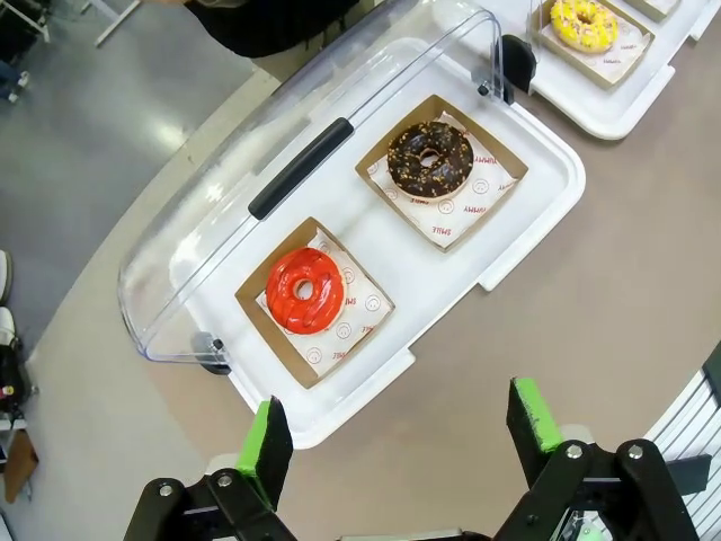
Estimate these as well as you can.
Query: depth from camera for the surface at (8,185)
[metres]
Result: 1.703
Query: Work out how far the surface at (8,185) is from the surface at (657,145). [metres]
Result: 2.731
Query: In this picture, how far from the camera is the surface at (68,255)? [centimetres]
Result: 151.1
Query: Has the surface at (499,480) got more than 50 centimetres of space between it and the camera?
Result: no
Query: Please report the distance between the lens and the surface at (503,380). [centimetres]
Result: 40.6
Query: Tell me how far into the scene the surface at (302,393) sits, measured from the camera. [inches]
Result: 16.1
